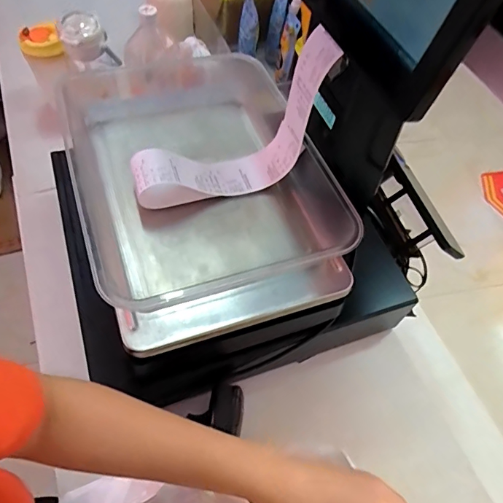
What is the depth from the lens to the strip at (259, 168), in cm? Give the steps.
Edges: (136, 199), (343, 53)
True size across the view ≈ 28.0 cm
Size in pixels = √((343 − 136)² + (199 − 53)²) = 253 px
Focal length ≈ 430 px
Depth = focal length × true size / size in pixels = 430 × 28.0 / 253 = 47.6 cm
